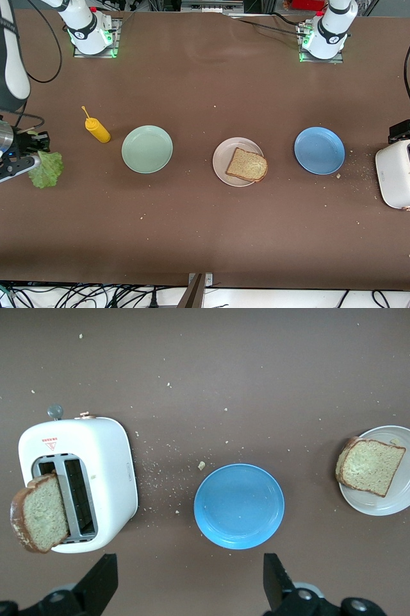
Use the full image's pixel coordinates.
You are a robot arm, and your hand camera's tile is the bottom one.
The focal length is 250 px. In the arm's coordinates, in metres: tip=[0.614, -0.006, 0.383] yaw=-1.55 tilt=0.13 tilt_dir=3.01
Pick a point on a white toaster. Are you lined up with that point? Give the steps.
White toaster: pixel (106, 468)
Spot straight below the gripper: (205, 455)
Error right in the image: about -0.159 m
Error up in the image: about 0.007 m (measured parallel to the ground, though from here the point appears below the landing spot)
Image right, in the arm's axes = (cos(yaw), sin(yaw)) = (cos(-1.55), sin(-1.55)) = (0.021, -1.000)
Image up, in the arm's axes = (-sin(yaw), cos(yaw)) = (1.000, 0.021)
Move = error right * image right + error up * image up = -0.159 * (0.021, -1.000) + 0.007 * (1.000, 0.021) = (0.004, 0.159) m
Goal = tip + move = (0.614, -0.006) + (0.004, 0.159) = (0.618, 0.153) m
Distance to move = sqrt(0.004^2 + 0.159^2) = 0.159 m
Lined up (within 0.02 m)? 0.159 >= 0.02, so no
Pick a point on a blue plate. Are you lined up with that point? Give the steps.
Blue plate: pixel (239, 505)
Spot straight below the gripper: (205, 455)
Error right in the image: about 0.074 m
Error up in the image: about -0.115 m
Image right, in the arm's axes = (cos(yaw), sin(yaw)) = (cos(-1.55), sin(-1.55)) = (0.021, -1.000)
Image up, in the arm's axes = (-sin(yaw), cos(yaw)) = (1.000, 0.021)
Move = error right * image right + error up * image up = 0.074 * (0.021, -1.000) + (-0.115) * (1.000, 0.021) = (-0.113, -0.076) m
Goal = tip + move = (0.614, -0.006) + (-0.113, -0.076) = (0.501, -0.082) m
Distance to move = sqrt((-0.113)^2 + (-0.076)^2) = 0.136 m
Lined up (within 0.02 m)? 0.136 >= 0.02, so no
